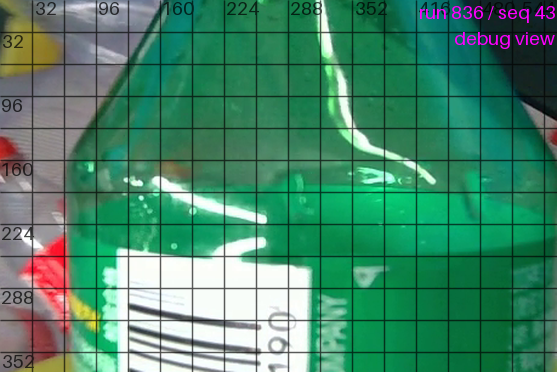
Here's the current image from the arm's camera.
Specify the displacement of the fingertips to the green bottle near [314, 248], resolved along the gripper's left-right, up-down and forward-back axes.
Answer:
right 0.00 m, up 0.05 m, back 0.03 m
